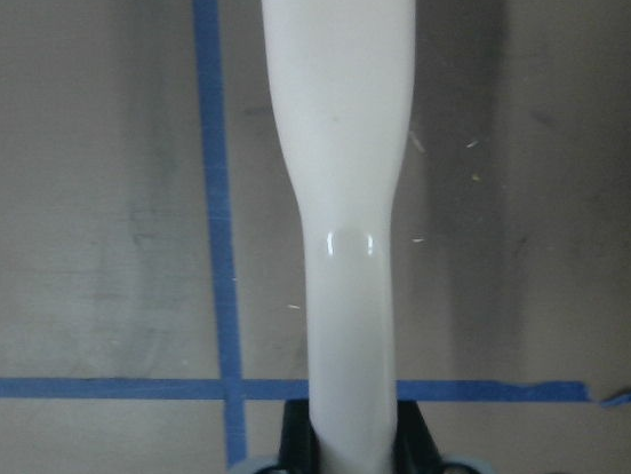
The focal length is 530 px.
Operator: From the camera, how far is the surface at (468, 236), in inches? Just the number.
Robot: 8
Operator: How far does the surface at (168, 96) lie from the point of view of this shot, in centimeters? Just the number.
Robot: 21
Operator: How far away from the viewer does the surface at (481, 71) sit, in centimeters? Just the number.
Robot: 20
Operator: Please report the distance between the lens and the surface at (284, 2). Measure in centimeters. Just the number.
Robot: 13
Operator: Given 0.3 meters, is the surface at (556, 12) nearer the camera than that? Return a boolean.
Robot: true
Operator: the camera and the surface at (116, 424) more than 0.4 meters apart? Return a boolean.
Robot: false
